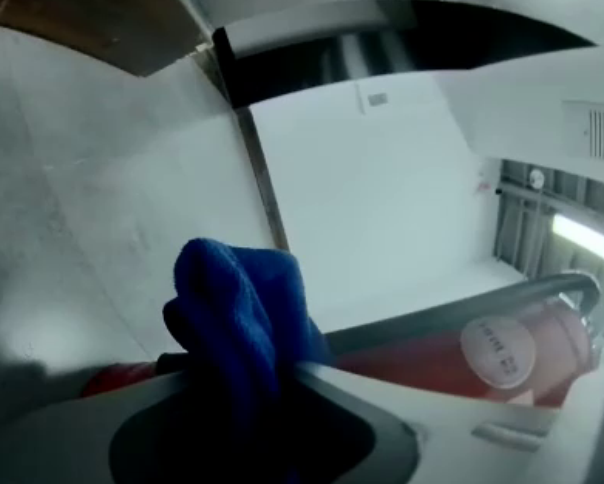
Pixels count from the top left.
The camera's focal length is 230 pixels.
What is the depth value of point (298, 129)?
about 223.3 cm

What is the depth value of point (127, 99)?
about 28.1 cm

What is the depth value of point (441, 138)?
about 247.3 cm

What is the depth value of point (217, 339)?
about 8.7 cm

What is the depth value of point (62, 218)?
about 14.9 cm

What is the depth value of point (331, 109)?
about 220.1 cm

